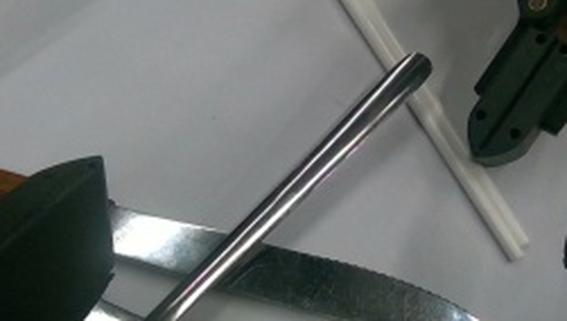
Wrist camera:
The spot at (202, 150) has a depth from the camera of 15.0 centimetres.
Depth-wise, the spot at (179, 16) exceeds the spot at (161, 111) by 2.6 centimetres.
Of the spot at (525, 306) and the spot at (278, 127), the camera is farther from the spot at (278, 127).
